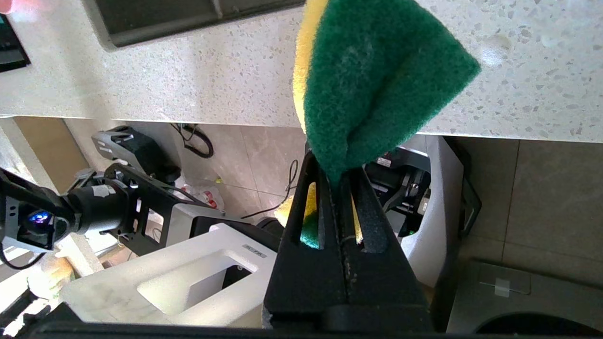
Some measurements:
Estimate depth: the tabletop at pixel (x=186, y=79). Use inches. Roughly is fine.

14 inches

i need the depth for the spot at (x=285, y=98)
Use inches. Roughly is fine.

11 inches

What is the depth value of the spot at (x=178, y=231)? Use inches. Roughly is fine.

21 inches

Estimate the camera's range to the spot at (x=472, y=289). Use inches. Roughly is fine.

41 inches

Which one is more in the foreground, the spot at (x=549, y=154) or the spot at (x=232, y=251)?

the spot at (x=232, y=251)

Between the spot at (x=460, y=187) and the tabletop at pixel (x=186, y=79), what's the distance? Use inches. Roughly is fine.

31 inches

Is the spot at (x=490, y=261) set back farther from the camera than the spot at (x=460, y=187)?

yes

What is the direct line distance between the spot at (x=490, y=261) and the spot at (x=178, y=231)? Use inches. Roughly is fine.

44 inches

